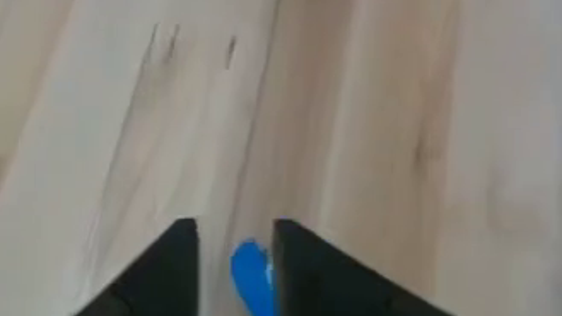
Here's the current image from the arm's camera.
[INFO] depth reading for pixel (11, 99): 23.3 cm
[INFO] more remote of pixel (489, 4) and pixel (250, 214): Pixel (489, 4)
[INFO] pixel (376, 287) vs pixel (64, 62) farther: Pixel (64, 62)
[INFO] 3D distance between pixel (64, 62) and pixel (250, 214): 11.1 cm
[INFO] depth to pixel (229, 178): 22.5 cm
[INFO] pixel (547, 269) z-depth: 21.8 cm
